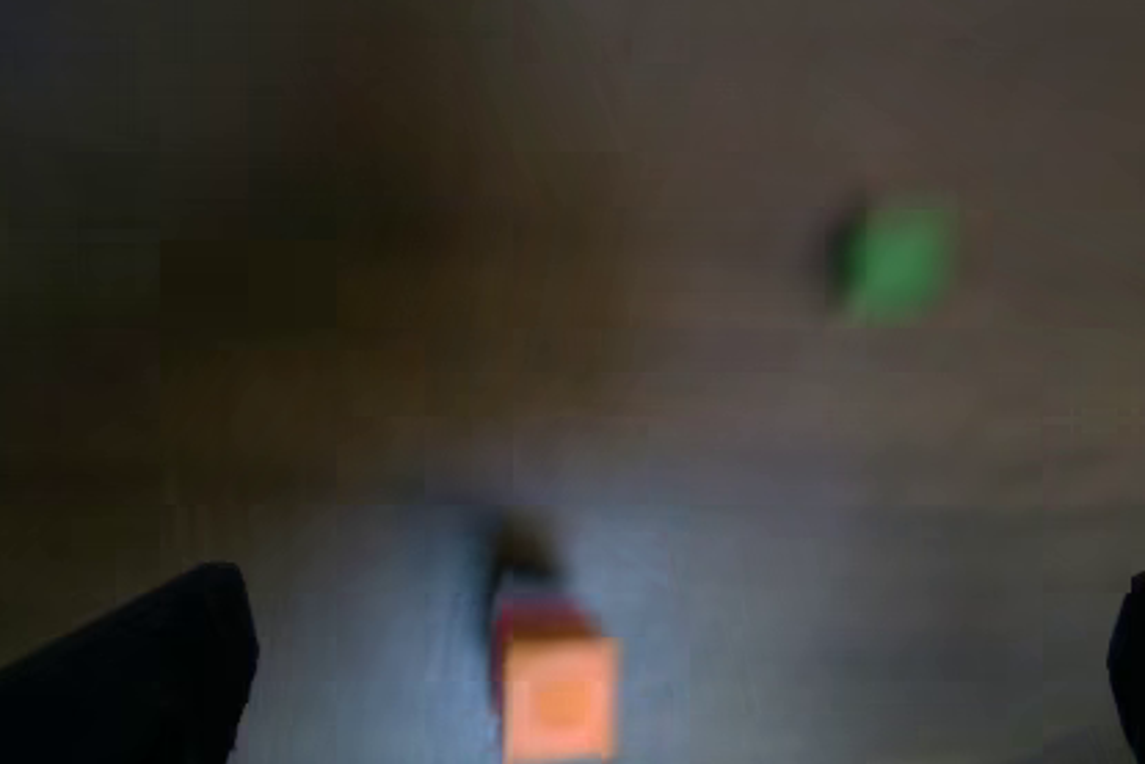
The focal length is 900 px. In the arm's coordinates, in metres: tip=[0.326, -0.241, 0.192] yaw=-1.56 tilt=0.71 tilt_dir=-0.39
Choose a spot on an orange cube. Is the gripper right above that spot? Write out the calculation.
Orange cube: at (553, 696)
Spot straight below the gripper: (508, 511)
Offset right in the picture ≈ 0.010 m
Offset up in the picture ≈ -0.043 m
Picture right, in the arm's axes = (cos(yaw), sin(yaw)) = (cos(-1.56), sin(-1.56)) = (0.011, -1.000)
Picture up, in the arm's axes = (-sin(yaw), cos(yaw)) = (1.000, 0.011)
Move = offset right * picture right + offset up * picture up = 0.010 * (0.011, -1.000) + (-0.043) * (1.000, 0.011) = (-0.043, -0.010) m
New position = tip + move = (0.326, -0.241) + (-0.043, -0.010) = (0.283, -0.251) m
Distance to move = sqrt((-0.043)^2 + (-0.010)^2) = 0.044 m
Lined up (within 0.02 m)? 0.044 >= 0.02, so no
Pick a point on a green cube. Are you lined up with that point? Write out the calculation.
Green cube: at (895, 260)
Spot straight below the gripper: (508, 511)
Offset right in the picture ≈ 0.123 m
Offset up in the picture ≈ 0.086 m
Picture right, in the arm's axes = (cos(yaw), sin(yaw)) = (cos(-1.56), sin(-1.56)) = (0.011, -1.000)
Picture up, in the arm's axes = (-sin(yaw), cos(yaw)) = (1.000, 0.011)
Move = offset right * picture right + offset up * picture up = 0.123 * (0.011, -1.000) + 0.086 * (1.000, 0.011) = (0.087, -0.122) m
New position = tip + move = (0.326, -0.241) + (0.087, -0.122) = (0.413, -0.363) m
Distance to move = sqrt(0.087^2 + (-0.122)^2) = 0.150 m
Lined up (within 0.02 m)? 0.150 >= 0.02, so no
